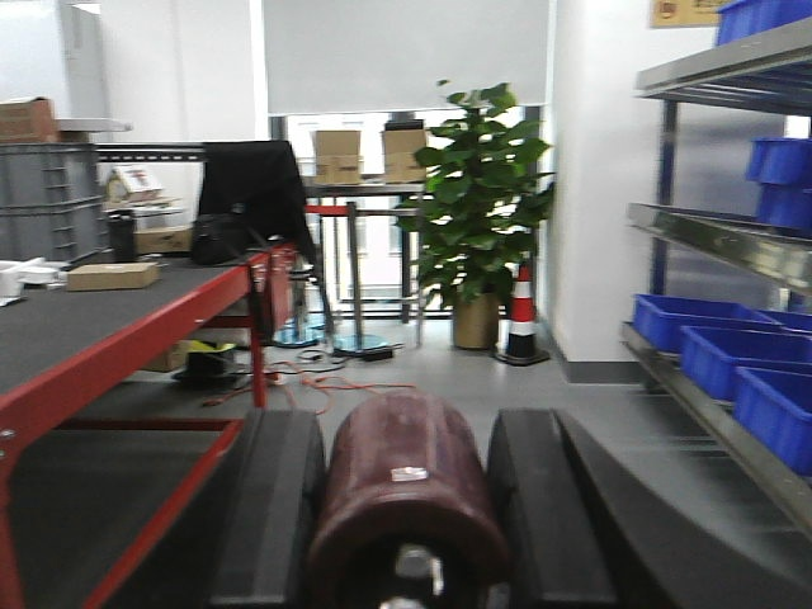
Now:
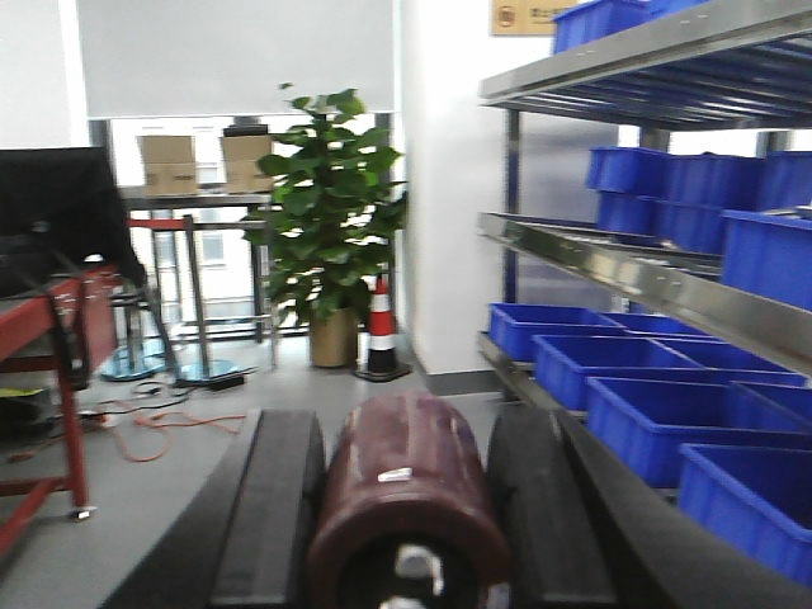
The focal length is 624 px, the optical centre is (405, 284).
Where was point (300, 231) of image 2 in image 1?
[449, 219]
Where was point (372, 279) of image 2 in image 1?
[515, 267]
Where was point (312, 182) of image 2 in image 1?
[462, 173]
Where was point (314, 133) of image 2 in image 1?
[466, 127]
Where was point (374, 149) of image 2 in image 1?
[524, 141]
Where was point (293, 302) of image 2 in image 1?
[439, 286]
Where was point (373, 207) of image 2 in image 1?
[519, 197]
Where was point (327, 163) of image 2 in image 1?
[478, 154]
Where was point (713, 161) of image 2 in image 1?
out of view
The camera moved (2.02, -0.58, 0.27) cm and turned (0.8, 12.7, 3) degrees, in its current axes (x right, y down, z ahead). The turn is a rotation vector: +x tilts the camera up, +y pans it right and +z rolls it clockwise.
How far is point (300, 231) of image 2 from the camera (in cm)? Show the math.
Same point in image 1: (449, 219)
Lens distortion: small
Corrected for the turn = (449, 219) rotated by (-0.8, -12.7, -3) degrees = (307, 229)
Shift in x = 307 − 300 = 7 px, too small to triangulate
Depth by eye ≈ 314.9 cm
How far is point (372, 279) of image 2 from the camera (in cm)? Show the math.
Same point in image 1: (515, 267)
Lens distortion: small
Corrected for the turn = (515, 267) rotated by (-0.8, -12.7, -3) degrees = (375, 274)
Shift in y = 274 − 279 = -5 px, too small to triangulate
Depth by eye ≈ 318.4 cm
